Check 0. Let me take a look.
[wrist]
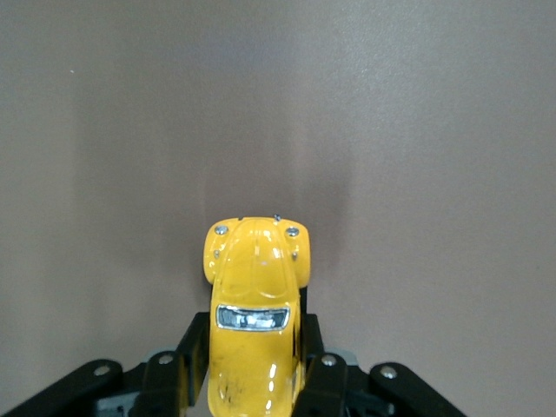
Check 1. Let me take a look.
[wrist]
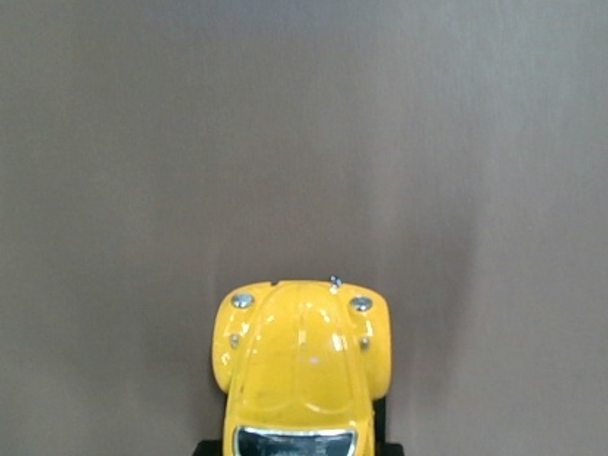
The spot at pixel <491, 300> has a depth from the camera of 160 mm.
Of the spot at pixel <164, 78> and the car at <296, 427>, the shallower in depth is the car at <296, 427>.
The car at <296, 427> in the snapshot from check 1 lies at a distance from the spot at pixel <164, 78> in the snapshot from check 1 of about 103 mm.
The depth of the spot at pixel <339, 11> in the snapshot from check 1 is 163 mm.
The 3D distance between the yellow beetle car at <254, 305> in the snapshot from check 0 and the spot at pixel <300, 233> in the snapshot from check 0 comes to 37 mm.
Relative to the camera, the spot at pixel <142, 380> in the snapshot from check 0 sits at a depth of 112 mm.
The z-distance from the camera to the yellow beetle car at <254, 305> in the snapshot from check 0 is 130 mm.
